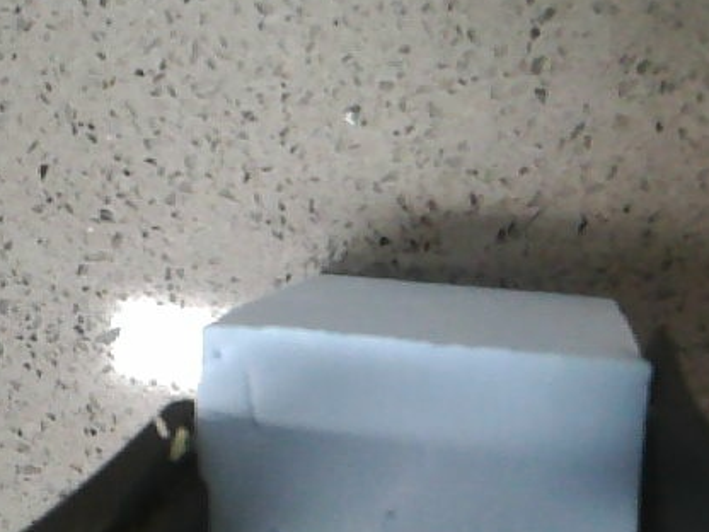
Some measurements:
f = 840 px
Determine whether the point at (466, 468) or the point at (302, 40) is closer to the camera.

the point at (466, 468)

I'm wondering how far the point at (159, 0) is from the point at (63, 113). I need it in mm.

31 millimeters

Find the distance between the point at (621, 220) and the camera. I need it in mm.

158 millimeters

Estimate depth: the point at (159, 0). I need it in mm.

172 millimeters

